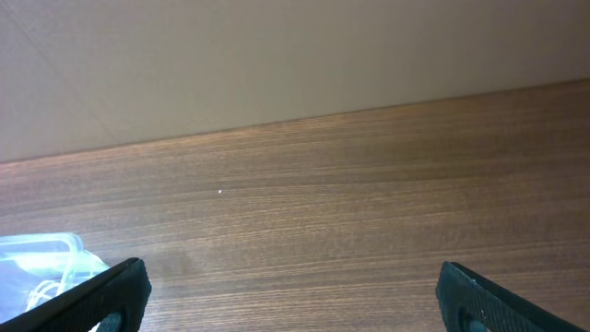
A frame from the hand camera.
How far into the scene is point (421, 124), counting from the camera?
43.2 centimetres

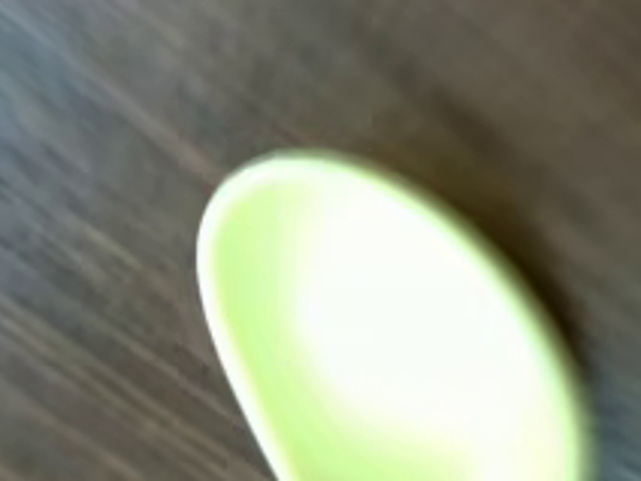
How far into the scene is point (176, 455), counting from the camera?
11.5 centimetres

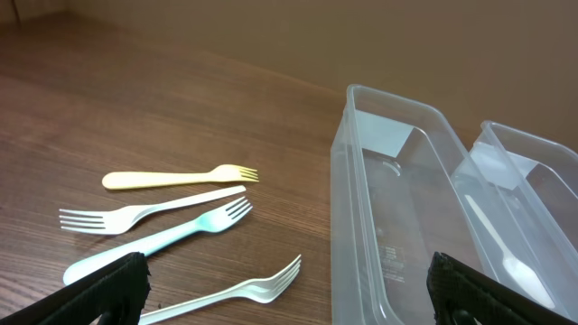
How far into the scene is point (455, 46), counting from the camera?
52.3 centimetres

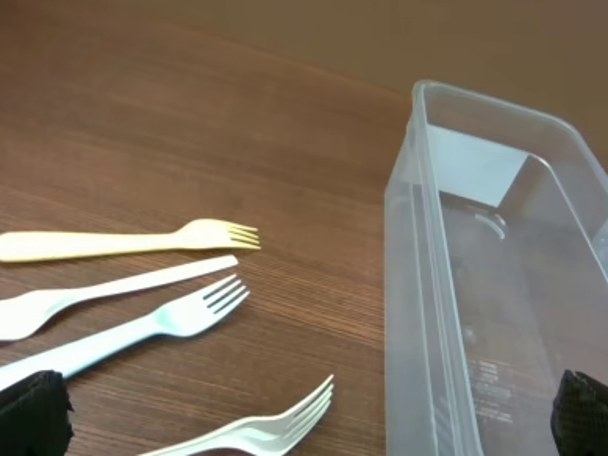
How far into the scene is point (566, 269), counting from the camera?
37.3 centimetres

